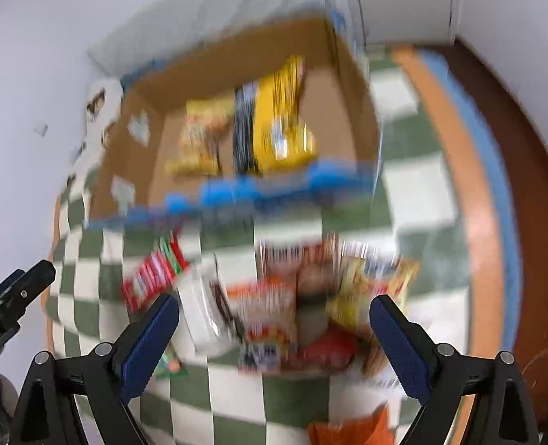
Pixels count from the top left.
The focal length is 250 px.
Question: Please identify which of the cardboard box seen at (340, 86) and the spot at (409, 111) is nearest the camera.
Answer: the spot at (409, 111)

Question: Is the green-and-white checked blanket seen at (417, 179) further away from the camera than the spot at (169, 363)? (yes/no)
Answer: no

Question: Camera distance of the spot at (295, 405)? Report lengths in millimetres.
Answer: 218 mm

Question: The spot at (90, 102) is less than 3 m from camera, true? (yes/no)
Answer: yes

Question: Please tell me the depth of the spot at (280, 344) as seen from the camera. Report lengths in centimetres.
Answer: 24.0 cm

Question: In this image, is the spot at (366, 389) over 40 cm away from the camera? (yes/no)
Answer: no

